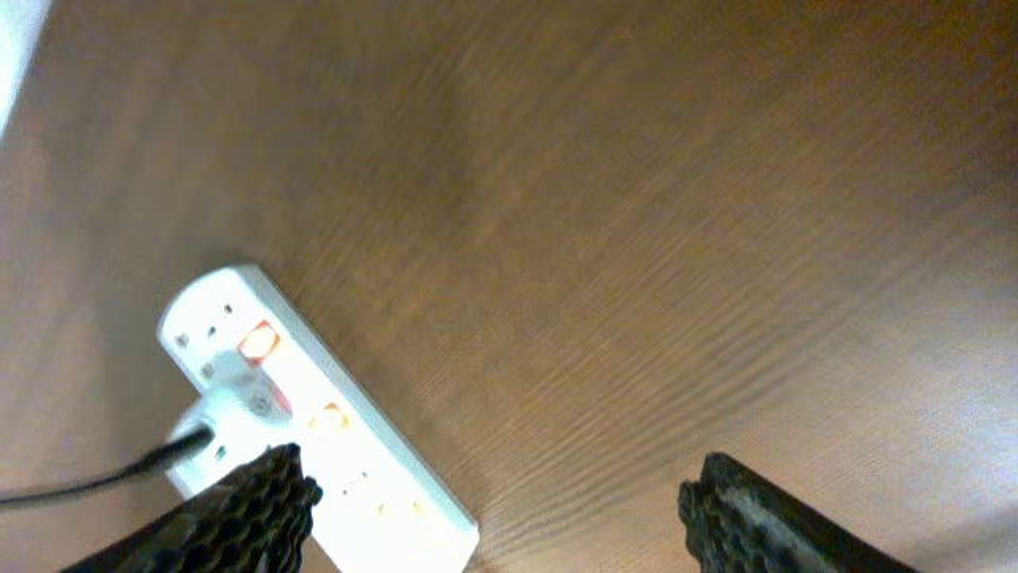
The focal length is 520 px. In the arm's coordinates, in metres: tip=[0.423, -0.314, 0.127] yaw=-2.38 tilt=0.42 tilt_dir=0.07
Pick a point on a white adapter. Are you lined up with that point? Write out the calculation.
White adapter: at (280, 392)
Where the gripper would land: (609, 317)
Gap right in the picture ≈ -0.155 m
Gap up in the picture ≈ -0.045 m
Picture right, in the arm's axes = (cos(yaw), sin(yaw)) = (cos(-2.38), sin(-2.38)) = (-0.724, -0.690)
Picture up, in the arm's axes = (-sin(yaw), cos(yaw)) = (0.690, -0.724)
Move = gap right * picture right + gap up * picture up = -0.155 * (-0.724, -0.690) + (-0.045) * (0.690, -0.724) = (0.081, 0.140) m
Target = tip + move = (0.423, -0.314) + (0.081, 0.140) = (0.504, -0.174) m
Distance to move = sqrt(0.081^2 + 0.140^2) = 0.162 m
Lined up (within 0.02 m)? 0.162 >= 0.02, so no
